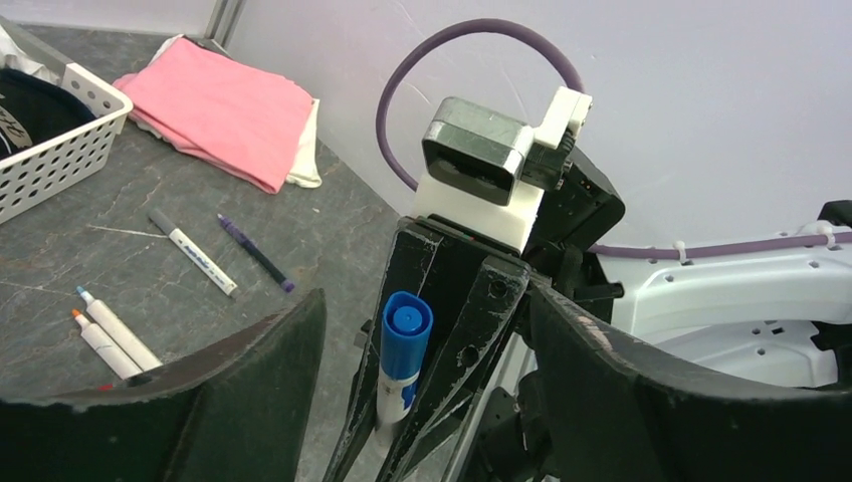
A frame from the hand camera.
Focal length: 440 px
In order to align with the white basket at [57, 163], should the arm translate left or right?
Left

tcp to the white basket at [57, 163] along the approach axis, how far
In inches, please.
Around 7.8 inches

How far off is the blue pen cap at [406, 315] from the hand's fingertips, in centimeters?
Around 1.8 centimeters

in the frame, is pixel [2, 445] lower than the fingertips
Yes

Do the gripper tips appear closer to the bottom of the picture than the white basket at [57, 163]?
Yes

